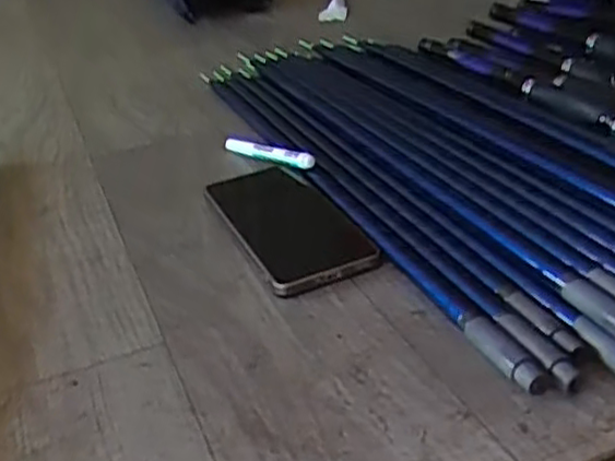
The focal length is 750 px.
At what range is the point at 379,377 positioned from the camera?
400mm

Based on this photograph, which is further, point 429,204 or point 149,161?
point 149,161

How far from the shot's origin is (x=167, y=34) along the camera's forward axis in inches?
40.49

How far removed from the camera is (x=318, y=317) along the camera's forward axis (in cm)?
45.1

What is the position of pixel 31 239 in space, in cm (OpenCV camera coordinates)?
(-21.3, 0.7, 57.4)

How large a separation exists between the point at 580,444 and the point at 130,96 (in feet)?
2.061

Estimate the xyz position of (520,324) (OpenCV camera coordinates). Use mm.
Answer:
(114, 51, 406)

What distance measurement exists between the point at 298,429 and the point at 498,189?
0.780ft

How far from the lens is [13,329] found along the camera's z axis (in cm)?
47.2

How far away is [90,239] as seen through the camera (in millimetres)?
560

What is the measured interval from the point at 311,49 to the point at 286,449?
620 millimetres

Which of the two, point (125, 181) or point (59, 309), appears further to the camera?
point (125, 181)

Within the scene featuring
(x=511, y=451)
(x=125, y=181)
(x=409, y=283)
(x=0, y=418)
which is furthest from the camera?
(x=125, y=181)

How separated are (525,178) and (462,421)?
0.705 ft

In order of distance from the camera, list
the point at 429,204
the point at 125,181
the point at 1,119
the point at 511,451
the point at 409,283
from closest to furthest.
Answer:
the point at 511,451 → the point at 409,283 → the point at 429,204 → the point at 125,181 → the point at 1,119

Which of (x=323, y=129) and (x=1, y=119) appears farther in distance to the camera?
(x=1, y=119)

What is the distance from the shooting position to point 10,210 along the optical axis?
611mm

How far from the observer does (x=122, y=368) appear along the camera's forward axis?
428 millimetres

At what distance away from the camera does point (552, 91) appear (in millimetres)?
704

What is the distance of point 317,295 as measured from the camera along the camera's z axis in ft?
1.536

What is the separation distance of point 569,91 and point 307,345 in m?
0.423

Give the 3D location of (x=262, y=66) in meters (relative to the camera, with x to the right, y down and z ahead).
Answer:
(-0.050, -0.183, 0.836)

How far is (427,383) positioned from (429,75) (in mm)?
452
